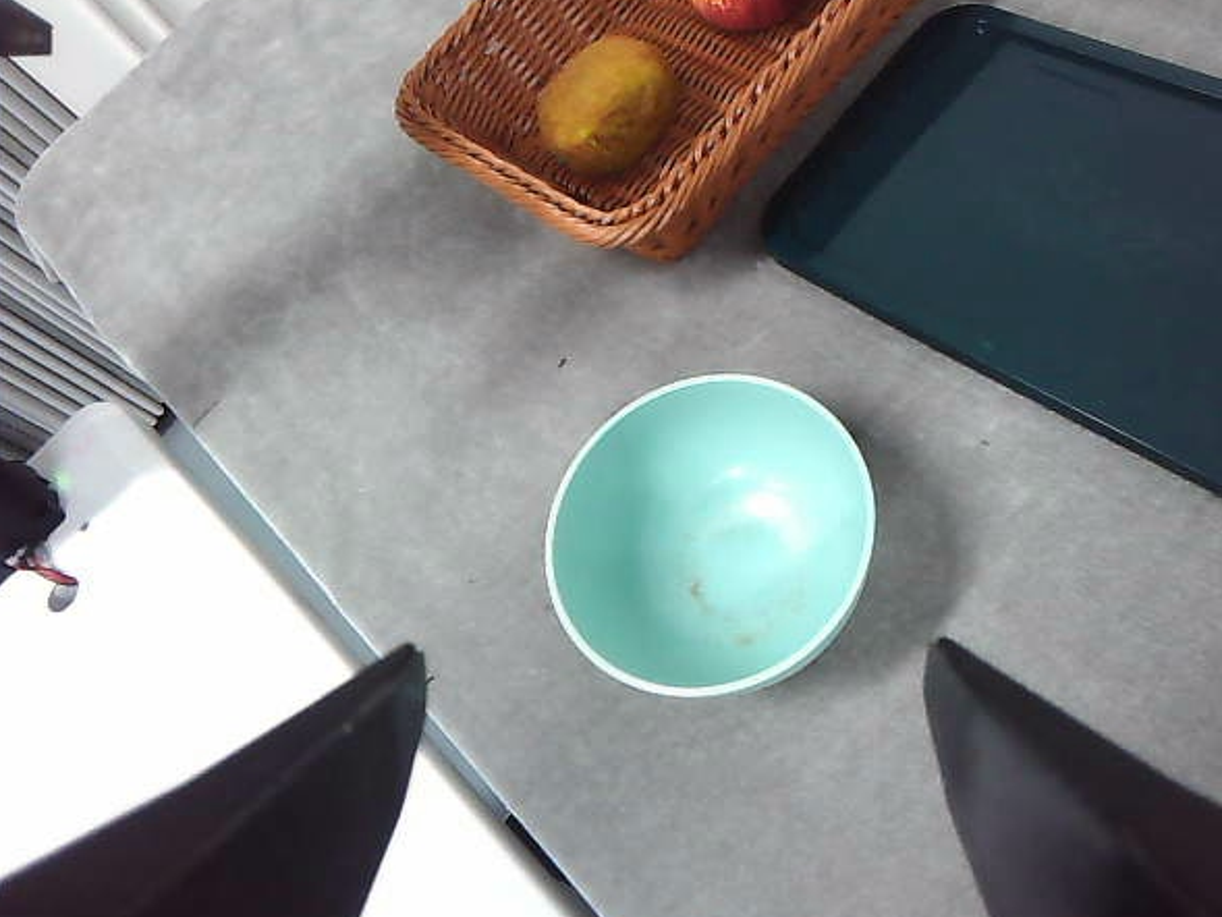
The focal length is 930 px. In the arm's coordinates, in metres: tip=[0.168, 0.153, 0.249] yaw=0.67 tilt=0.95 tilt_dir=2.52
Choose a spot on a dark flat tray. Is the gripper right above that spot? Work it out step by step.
Dark flat tray: pixel (1071, 225)
Where the gripper would land: (913, 871)
Gap right in the image ≈ 0.094 m
Gap up in the image ≈ 0.241 m
Image right, in the arm's axes = (cos(yaw), sin(yaw)) = (cos(0.67), sin(0.67)) = (0.784, 0.621)
Image up, in the arm's axes = (-sin(yaw), cos(yaw)) = (-0.621, 0.784)
Move = gap right × image right + gap up × image up = 0.094 × (0.784, 0.621) + 0.241 × (-0.621, 0.784) = (-0.076, 0.247) m
Target = tip + move = (0.168, 0.153) + (-0.076, 0.247) = (0.092, 0.400) m
Distance to move = √((-0.076)² + 0.247²) = 0.258 m
Lined up (within 0.02 m)? 0.258 ≥ 0.02, so no
